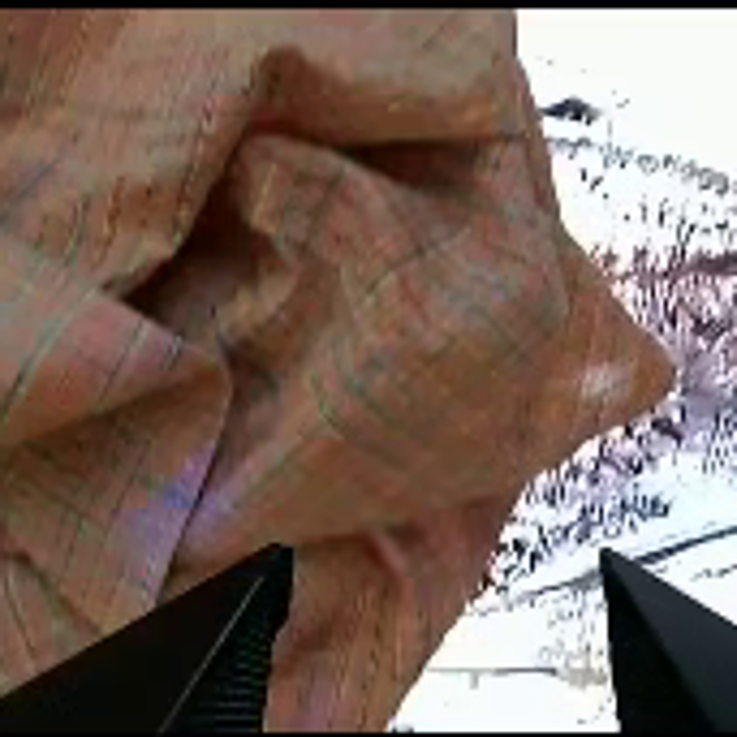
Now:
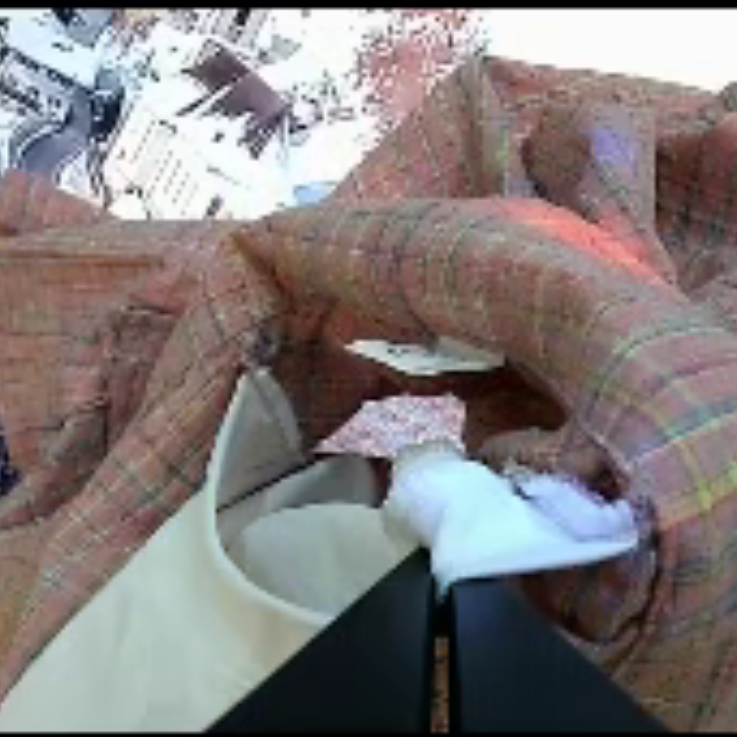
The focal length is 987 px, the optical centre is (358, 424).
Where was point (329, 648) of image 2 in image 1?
on the gripper
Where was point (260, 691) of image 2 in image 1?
on the gripper
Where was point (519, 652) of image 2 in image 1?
on the gripper
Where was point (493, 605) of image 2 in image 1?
on the gripper
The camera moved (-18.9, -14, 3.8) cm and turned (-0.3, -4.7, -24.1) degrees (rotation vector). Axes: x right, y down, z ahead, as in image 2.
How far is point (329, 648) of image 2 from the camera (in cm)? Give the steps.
Same point in image 1: it moves with the camera, so can't triangulate
Depth by eye ~ 12.2 cm
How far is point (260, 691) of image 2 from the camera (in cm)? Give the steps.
Same point in image 1: it moves with the camera, so can't triangulate
Depth by eye ~ 11.2 cm
